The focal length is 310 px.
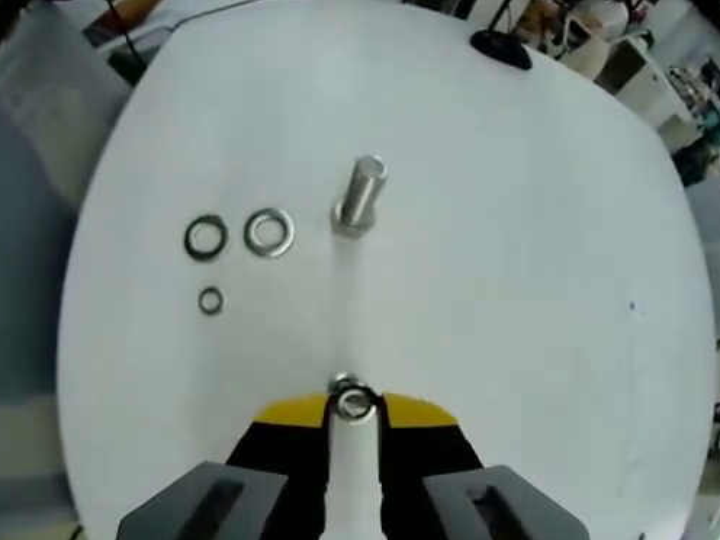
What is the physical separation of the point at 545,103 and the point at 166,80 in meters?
0.48

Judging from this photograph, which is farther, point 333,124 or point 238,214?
point 333,124

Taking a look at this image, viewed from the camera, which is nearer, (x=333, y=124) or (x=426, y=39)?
(x=333, y=124)

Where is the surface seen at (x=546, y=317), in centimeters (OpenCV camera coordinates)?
(16.5, 4.3, 23.5)

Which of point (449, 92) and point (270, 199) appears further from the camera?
point (449, 92)

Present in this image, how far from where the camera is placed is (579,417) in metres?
0.22

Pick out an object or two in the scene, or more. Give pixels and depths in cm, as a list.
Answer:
- small bolt (352, 402): 12.3 cm
- large bolt (362, 192): 17.2 cm
- washers (269, 232): 20.6 cm

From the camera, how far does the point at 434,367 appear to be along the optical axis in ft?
0.67

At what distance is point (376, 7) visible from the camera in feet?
1.07

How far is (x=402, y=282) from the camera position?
21.6 centimetres

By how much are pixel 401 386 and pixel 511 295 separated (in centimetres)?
11.8

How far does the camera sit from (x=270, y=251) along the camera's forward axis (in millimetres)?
202

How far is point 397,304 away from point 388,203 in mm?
77

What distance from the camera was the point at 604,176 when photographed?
0.32 meters

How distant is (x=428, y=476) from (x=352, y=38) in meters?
0.40

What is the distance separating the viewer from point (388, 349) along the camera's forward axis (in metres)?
0.20

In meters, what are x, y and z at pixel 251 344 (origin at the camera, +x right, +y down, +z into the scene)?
(-0.068, 0.048, 0.183)

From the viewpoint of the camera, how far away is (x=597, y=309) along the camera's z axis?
253 mm
